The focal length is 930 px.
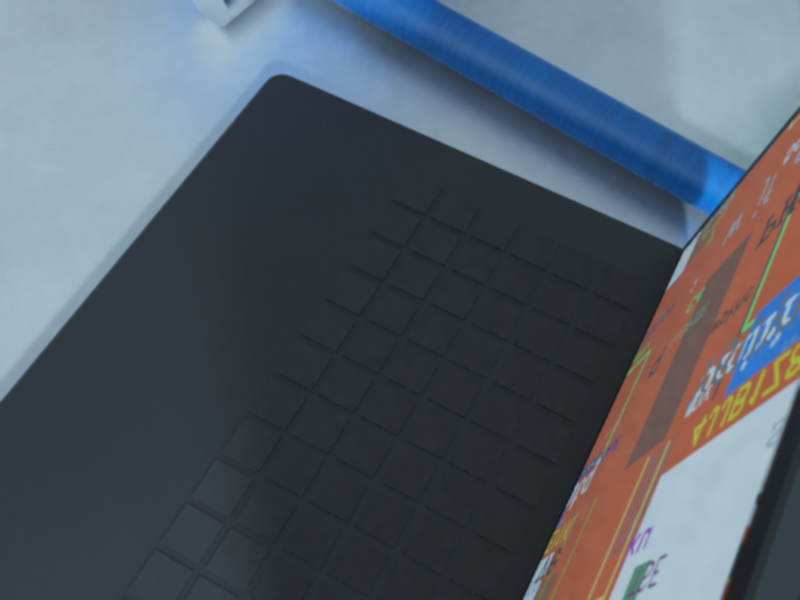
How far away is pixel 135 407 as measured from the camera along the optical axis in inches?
13.91

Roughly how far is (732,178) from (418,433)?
0.178m

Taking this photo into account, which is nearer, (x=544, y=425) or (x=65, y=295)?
(x=544, y=425)

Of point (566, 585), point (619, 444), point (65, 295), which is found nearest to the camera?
point (566, 585)

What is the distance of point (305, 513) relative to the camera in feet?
1.096

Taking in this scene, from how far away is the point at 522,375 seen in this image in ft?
1.194

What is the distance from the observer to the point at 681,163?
1.329ft

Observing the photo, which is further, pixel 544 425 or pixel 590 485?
pixel 544 425

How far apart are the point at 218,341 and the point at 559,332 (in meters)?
0.137

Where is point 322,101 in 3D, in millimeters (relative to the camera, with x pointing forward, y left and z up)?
(431, 36, 92)

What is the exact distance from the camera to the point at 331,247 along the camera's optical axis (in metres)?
0.392

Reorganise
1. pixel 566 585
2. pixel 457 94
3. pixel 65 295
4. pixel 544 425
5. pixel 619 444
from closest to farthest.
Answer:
pixel 566 585 → pixel 619 444 → pixel 544 425 → pixel 65 295 → pixel 457 94

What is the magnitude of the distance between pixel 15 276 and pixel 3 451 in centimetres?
8.5

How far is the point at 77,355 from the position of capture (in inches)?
14.31

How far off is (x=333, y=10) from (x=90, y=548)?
291mm

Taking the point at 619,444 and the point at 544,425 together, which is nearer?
the point at 619,444

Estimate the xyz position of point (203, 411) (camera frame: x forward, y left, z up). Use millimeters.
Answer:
(353, 75, -43)

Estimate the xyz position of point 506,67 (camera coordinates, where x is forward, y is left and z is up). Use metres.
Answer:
(0.430, -0.049, 0.108)

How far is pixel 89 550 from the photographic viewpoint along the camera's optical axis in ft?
1.070

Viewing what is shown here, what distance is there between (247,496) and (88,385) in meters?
0.078

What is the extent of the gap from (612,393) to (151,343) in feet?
0.599

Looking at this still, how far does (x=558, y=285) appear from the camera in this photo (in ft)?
1.262

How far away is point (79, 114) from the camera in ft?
1.439
